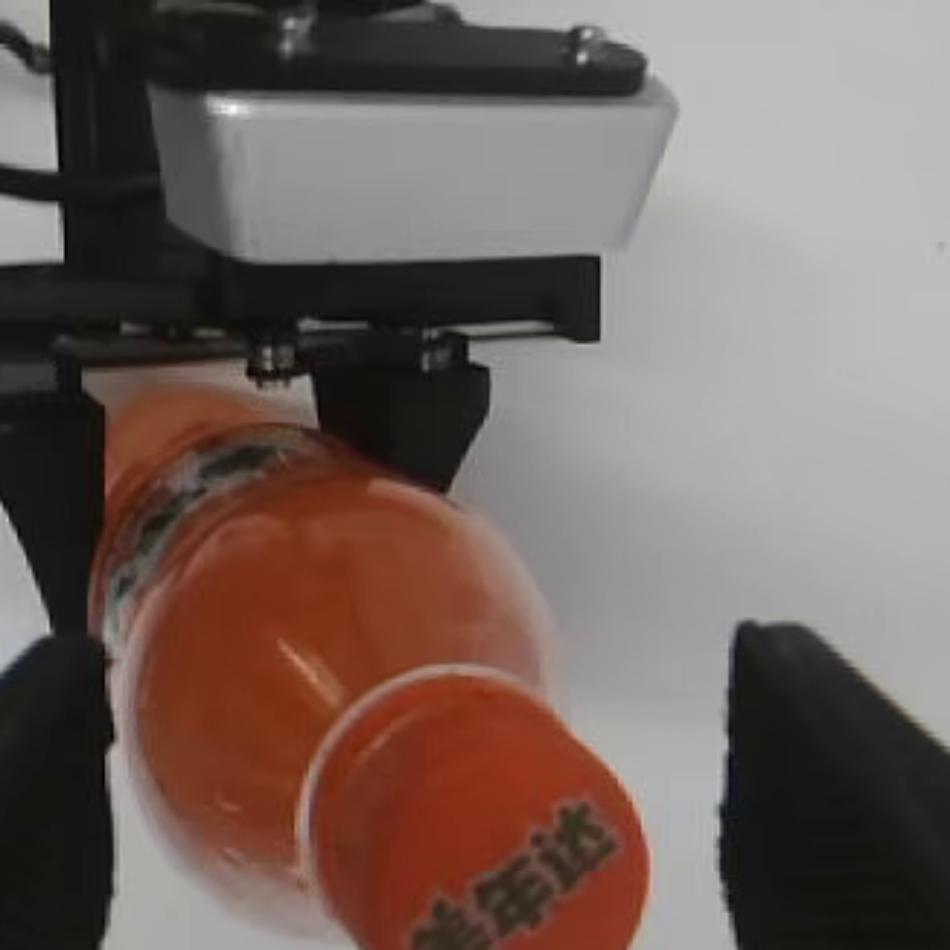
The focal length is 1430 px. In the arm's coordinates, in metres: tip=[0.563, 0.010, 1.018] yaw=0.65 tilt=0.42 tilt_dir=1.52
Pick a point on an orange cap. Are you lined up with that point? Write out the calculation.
Orange cap: at (479, 849)
Going straight down, the gripper lands at: (358, 669)
Error right in the image: about 0.007 m
Error up in the image: about -0.013 m
Image right, in the arm's axes = (cos(yaw), sin(yaw)) = (cos(0.65), sin(0.65)) = (0.796, 0.605)
Image up, in the arm's axes = (-sin(yaw), cos(yaw)) = (-0.605, 0.796)
Move = error right * image right + error up * image up = 0.007 * (0.796, 0.605) + (-0.013) * (-0.605, 0.796) = (0.013, -0.006) m
Target = tip + move = (0.563, 0.010) + (0.013, -0.006) = (0.576, 0.004) m
Length of the move = sqrt(0.013^2 + (-0.006)^2) = 0.014 m
Lined up (within 0.02 m)? 0.014 < 0.02, so yes
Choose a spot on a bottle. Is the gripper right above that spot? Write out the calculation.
Bottle: at (351, 747)
Going straight down, the gripper lands at: (358, 669)
Error right in the image: about -0.003 m
Error up in the image: about -0.005 m
Image right, in the arm's axes = (cos(yaw), sin(yaw)) = (cos(0.65), sin(0.65)) = (0.796, 0.605)
Image up, in the arm's axes = (-sin(yaw), cos(yaw)) = (-0.605, 0.796)
Move = error right * image right + error up * image up = -0.003 * (0.796, 0.605) + (-0.005) * (-0.605, 0.796) = (0.001, -0.006) m
Target = tip + move = (0.563, 0.010) + (0.001, -0.006) = (0.564, 0.004) m
Length of the move = sqrt(0.001^2 + (-0.006)^2) = 0.006 m
Lined up (within 0.02 m)? 0.006 < 0.02, so yes
